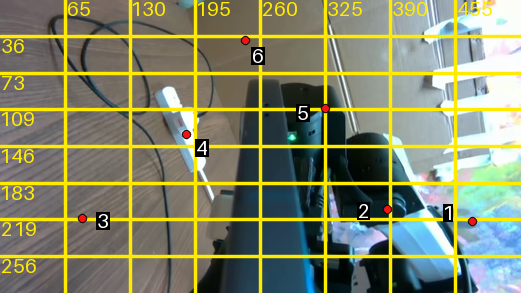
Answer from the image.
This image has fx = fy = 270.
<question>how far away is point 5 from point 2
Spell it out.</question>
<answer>eleven centimetres</answer>
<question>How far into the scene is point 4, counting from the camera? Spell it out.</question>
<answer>sixty-two centimetres</answer>
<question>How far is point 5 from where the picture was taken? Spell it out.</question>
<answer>twenty centimetres</answer>
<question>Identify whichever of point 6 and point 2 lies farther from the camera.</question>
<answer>point 6</answer>
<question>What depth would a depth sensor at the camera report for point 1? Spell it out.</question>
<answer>one hundred one centimetres</answer>
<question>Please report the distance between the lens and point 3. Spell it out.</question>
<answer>thirty-five centimetres</answer>
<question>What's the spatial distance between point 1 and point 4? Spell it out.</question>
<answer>one hundred twelve centimetres</answer>
